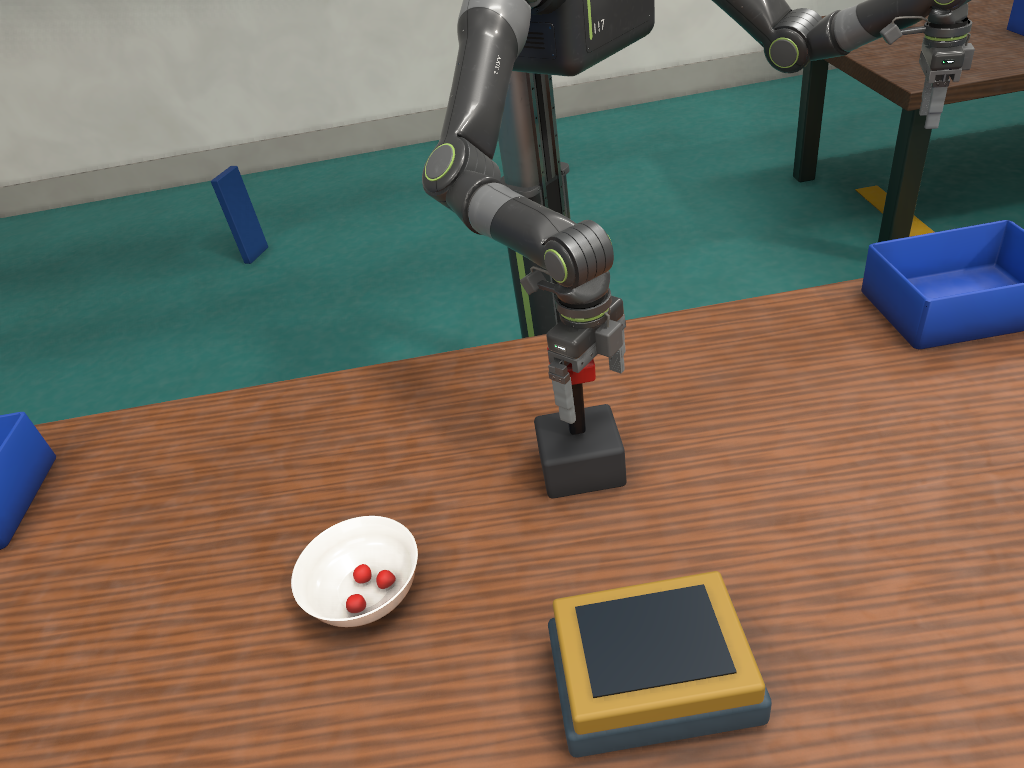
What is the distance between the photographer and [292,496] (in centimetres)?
118.6

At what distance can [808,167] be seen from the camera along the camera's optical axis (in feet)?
11.207

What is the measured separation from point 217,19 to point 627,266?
276.4 cm

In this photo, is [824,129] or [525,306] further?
[824,129]

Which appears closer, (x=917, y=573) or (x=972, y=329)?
(x=917, y=573)

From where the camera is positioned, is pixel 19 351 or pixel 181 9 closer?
pixel 19 351

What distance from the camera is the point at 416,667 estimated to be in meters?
0.919

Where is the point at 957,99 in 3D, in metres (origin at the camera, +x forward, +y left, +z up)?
(2.393, -1.434, 0.916)

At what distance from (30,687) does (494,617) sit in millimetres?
617

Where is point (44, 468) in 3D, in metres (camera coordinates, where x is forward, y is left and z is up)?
(1.308, 0.823, -0.149)

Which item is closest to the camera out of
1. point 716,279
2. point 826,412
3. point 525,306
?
point 826,412

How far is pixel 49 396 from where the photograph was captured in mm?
2951

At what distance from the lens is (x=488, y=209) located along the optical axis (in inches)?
38.23

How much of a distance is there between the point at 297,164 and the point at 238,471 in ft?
12.342

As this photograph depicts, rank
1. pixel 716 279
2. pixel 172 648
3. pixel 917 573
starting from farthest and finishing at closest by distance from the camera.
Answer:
pixel 716 279
pixel 172 648
pixel 917 573

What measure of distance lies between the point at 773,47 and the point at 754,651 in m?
1.115

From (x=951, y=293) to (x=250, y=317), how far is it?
8.814 feet

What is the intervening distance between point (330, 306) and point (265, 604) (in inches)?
90.41

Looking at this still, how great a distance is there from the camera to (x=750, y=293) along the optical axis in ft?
9.249

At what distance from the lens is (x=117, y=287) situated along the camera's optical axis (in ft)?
11.884

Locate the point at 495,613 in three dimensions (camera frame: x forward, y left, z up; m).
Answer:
(0.963, 0.021, -0.297)

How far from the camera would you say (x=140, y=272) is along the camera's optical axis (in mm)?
3717

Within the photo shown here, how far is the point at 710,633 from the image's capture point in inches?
31.58
